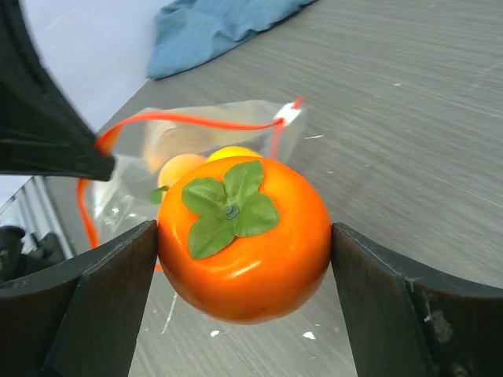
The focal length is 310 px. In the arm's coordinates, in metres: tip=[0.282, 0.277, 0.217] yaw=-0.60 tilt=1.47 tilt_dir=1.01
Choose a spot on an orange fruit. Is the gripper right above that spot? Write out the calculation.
Orange fruit: at (259, 278)
Spot straight below the gripper: (242, 228)
Offset right in the image ≈ 0.015 m
Offset up in the image ≈ -0.031 m
Image right, in the arm's axes = (cos(yaw), sin(yaw)) = (cos(-0.60), sin(-0.60)) = (0.825, -0.565)
Image up, in the arm's axes = (-sin(yaw), cos(yaw)) = (0.565, 0.825)
Move = offset right * image right + offset up * image up = 0.015 * (0.825, -0.565) + (-0.031) * (0.565, 0.825) = (-0.005, -0.034) m
Goal = tip + move = (0.282, 0.277) + (-0.005, -0.034) = (0.277, 0.243) m
Length of the move = sqrt((-0.005)^2 + (-0.034)^2) = 0.034 m
Lined up (within 0.02 m)? 0.034 >= 0.02, so no
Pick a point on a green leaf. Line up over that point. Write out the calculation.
Green leaf: at (257, 217)
Spot straight below the gripper: (242, 228)
Offset right in the image ≈ 0.016 m
Offset up in the image ≈ -0.008 m (measured parallel to the ground, though from here the point appears above the landing spot)
Image right, in the arm's axes = (cos(yaw), sin(yaw)) = (cos(-0.60), sin(-0.60)) = (0.825, -0.565)
Image up, in the arm's axes = (-sin(yaw), cos(yaw)) = (0.565, 0.825)
Move = offset right * image right + offset up * image up = 0.016 * (0.825, -0.565) + (-0.008) * (0.565, 0.825) = (0.009, -0.016) m
Goal = tip + move = (0.282, 0.277) + (0.009, -0.016) = (0.291, 0.261) m
Length of the move = sqrt(0.009^2 + (-0.016)^2) = 0.018 m
Lined up before the move (within 0.02 m)? 0.018 < 0.02, so yes
